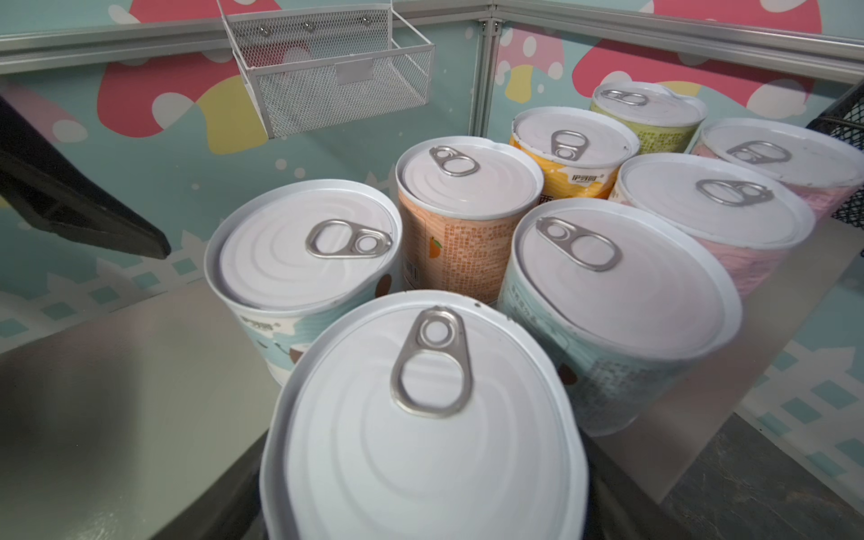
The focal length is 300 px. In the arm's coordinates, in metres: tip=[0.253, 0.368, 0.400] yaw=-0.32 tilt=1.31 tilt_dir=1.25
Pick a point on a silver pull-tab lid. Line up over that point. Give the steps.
Silver pull-tab lid: at (424, 340)
Where the gripper would land: (421, 430)
Gap right in the image ≈ 0.001 m
Gap up in the image ≈ 0.013 m
Image right, in the arm's axes = (cos(yaw), sin(yaw)) = (cos(-0.32), sin(-0.32)) = (0.949, -0.315)
Image up, in the arm's axes = (-sin(yaw), cos(yaw)) = (0.315, 0.949)
Move = gap right × image right + gap up × image up = 0.001 × (0.949, -0.315) + 0.013 × (0.315, 0.949) = (0.005, 0.012) m
Goal = tip + move = (0.253, 0.368) + (0.005, 0.012) = (0.258, 0.380) m
Distance to move = √(0.005² + 0.012²) = 0.013 m
Lined up before moving (within 0.02 m)? 0.013 < 0.02, so yes
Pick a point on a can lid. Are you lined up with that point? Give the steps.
Can lid: at (466, 177)
Where the gripper would land: (421, 430)
Gap right in the image ≈ 0.023 m
Gap up in the image ≈ 0.106 m
Image right, in the arm's axes = (cos(yaw), sin(yaw)) = (cos(-0.32), sin(-0.32)) = (0.949, -0.315)
Image up, in the arm's axes = (-sin(yaw), cos(yaw)) = (0.315, 0.949)
Move = gap right × image right + gap up × image up = 0.023 × (0.949, -0.315) + 0.106 × (0.315, 0.949) = (0.055, 0.093) m
Goal = tip + move = (0.253, 0.368) + (0.055, 0.093) = (0.308, 0.461) m
Distance to move = √(0.055² + 0.093²) = 0.108 m
Lined up (within 0.02 m)? 0.108 ≥ 0.02, so no
